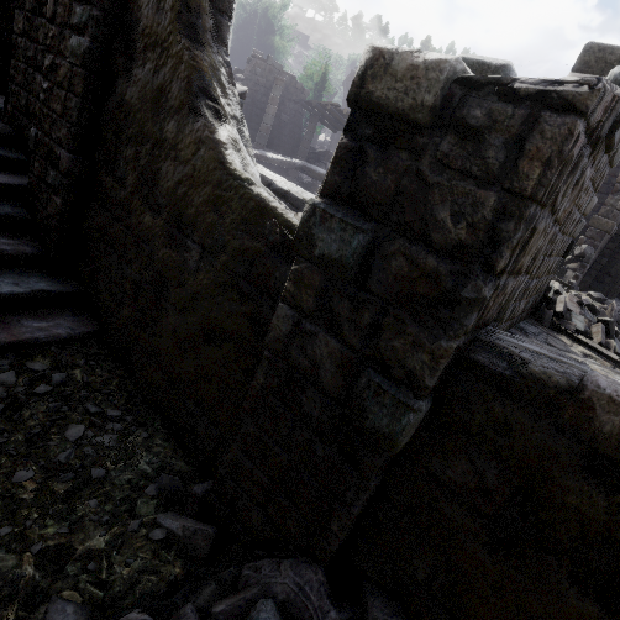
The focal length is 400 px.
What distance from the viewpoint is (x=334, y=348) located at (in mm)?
2846

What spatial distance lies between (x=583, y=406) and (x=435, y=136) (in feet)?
5.79

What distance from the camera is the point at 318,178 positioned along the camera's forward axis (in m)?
20.2

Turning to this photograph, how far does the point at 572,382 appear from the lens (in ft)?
7.59

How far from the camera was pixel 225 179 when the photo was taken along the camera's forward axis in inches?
154

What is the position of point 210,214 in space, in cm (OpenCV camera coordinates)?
(-101, -99, 409)

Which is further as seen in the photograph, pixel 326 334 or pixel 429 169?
pixel 326 334

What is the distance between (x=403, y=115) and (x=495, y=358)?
171 centimetres

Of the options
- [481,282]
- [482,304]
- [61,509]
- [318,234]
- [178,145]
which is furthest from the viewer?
[178,145]

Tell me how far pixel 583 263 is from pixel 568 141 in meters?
14.4

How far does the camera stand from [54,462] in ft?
13.5

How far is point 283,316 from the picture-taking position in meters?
3.12

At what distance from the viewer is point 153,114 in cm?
464

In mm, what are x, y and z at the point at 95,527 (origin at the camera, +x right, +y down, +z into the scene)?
(-1868, 1902, 3721)

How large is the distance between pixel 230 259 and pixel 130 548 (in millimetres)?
2687

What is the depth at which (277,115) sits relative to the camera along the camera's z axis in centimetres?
2495

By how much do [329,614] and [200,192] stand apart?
3.88m

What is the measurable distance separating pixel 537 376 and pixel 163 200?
167 inches

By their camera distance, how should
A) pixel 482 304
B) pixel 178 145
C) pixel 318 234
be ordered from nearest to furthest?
pixel 482 304
pixel 318 234
pixel 178 145

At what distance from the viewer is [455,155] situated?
2136 millimetres

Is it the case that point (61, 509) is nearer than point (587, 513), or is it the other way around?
point (587, 513)

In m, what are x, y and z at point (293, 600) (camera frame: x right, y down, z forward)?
(-0.12, 2.19, 3.11)
